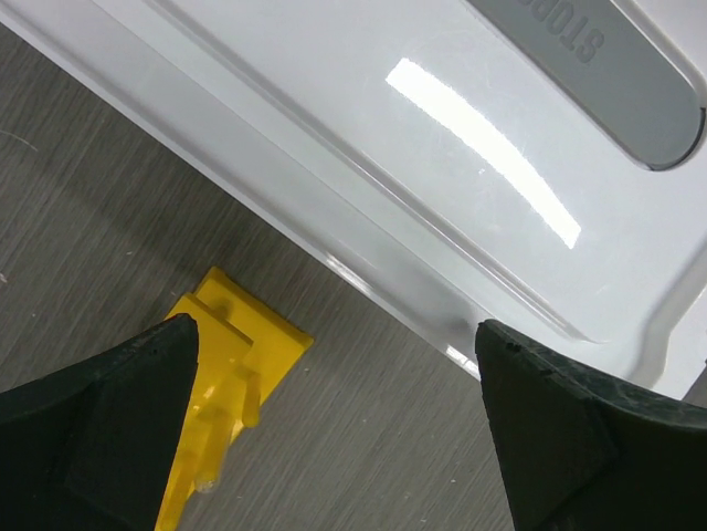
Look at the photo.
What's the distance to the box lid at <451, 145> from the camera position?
Around 0.164 m.

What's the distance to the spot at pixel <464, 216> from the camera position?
Around 0.167 m.

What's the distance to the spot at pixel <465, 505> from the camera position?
Around 0.336 m.

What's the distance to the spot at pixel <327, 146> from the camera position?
Around 0.158 m.

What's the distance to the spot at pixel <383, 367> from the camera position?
Around 0.319 m.

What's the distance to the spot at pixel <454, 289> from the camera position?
Around 0.167 m.

